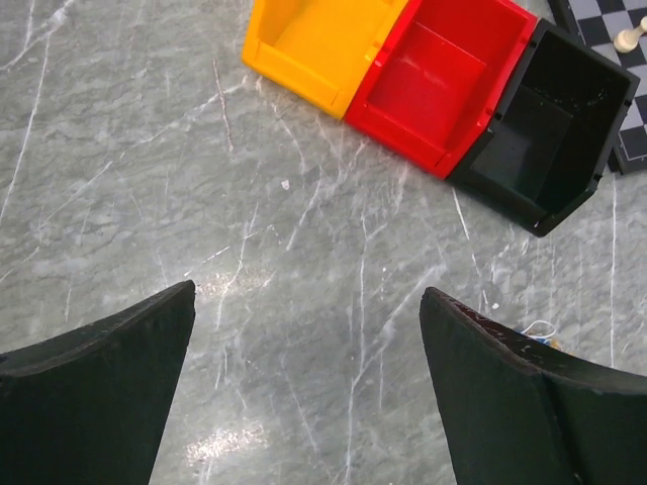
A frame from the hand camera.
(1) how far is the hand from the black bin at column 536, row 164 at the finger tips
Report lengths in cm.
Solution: 40.9cm
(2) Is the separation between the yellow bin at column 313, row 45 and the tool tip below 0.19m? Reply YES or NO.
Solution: NO
